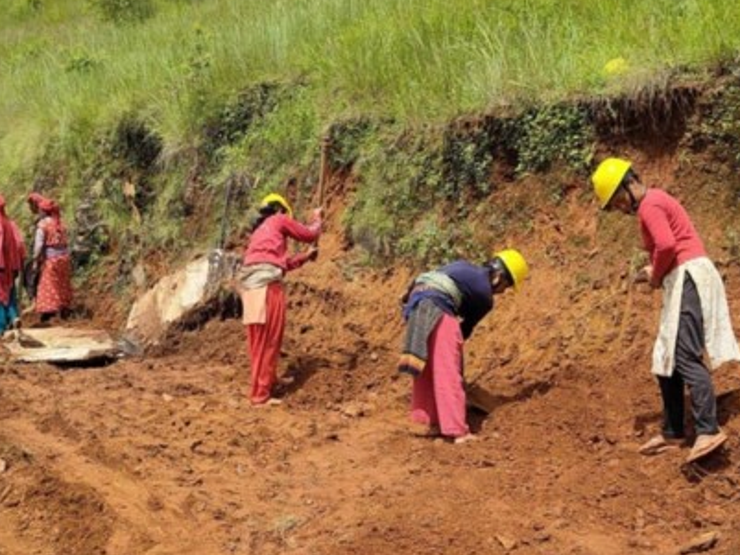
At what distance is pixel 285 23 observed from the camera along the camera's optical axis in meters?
10.5

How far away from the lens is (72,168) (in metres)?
12.4

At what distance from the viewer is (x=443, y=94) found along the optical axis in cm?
805

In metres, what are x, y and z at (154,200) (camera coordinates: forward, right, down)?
(11.06, -2.53, -0.92)

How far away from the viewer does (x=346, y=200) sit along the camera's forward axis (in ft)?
28.4

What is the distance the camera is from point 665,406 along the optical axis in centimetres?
517

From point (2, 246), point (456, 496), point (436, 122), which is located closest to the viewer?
point (456, 496)

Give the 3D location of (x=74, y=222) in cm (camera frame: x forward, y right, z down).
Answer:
(1177, -373, -71)

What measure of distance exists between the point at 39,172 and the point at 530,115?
805 centimetres

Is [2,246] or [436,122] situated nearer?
[436,122]

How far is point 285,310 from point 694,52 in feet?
11.0

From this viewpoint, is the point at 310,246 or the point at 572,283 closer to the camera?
the point at 572,283

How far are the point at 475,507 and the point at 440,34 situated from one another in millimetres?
4991

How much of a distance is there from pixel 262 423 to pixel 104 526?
1.99 m

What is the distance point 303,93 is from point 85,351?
3.32 m

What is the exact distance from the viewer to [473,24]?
8.45m

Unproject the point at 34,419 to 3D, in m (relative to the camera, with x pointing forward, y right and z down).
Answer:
(6.78, -2.47, 1.05)

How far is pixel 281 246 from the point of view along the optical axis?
7503mm

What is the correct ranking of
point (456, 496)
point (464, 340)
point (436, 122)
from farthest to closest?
point (436, 122) → point (464, 340) → point (456, 496)

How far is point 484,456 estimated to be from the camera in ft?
18.1

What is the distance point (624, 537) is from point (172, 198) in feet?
24.1

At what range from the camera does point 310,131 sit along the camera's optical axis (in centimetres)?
914

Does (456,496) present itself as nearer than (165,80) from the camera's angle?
Yes
